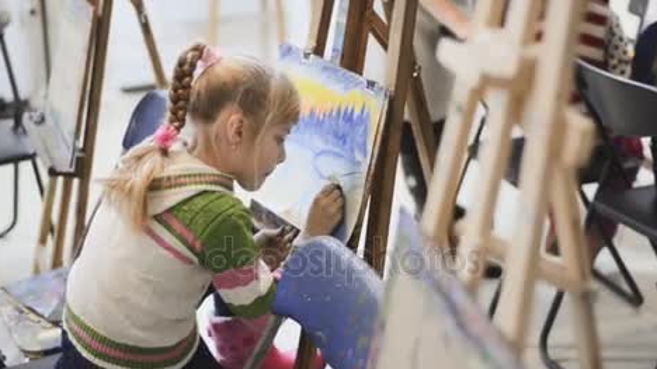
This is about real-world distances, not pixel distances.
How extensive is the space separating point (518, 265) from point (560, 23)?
0.69 feet

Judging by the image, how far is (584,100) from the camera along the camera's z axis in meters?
2.12

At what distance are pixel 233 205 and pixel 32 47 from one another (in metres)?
3.10

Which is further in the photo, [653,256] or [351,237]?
[653,256]

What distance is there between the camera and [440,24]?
2.34 metres

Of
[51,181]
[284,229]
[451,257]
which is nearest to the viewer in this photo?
[451,257]

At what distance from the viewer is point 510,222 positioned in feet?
9.98

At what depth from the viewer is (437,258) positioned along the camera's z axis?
2.87ft

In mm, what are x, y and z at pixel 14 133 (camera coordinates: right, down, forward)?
(-910, -147, 2614)

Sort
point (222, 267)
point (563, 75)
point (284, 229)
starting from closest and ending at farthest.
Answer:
1. point (563, 75)
2. point (222, 267)
3. point (284, 229)

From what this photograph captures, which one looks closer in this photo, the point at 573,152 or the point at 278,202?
the point at 573,152

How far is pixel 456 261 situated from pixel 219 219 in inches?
20.0

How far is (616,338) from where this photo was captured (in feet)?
7.81

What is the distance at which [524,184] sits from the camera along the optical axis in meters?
0.78

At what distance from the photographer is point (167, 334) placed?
4.56 ft

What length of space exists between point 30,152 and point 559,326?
1.53 metres

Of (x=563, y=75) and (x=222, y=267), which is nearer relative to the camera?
(x=563, y=75)

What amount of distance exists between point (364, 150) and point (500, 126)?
29.1 inches

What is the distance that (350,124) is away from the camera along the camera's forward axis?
1.58 meters

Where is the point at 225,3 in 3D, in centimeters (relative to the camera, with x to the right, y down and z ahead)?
(-54, -94, 465)

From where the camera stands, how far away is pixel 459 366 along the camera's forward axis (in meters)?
0.78

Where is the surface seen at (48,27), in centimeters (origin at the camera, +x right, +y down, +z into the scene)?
(-125, -70, 403)

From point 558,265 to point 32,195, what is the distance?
2.81 meters
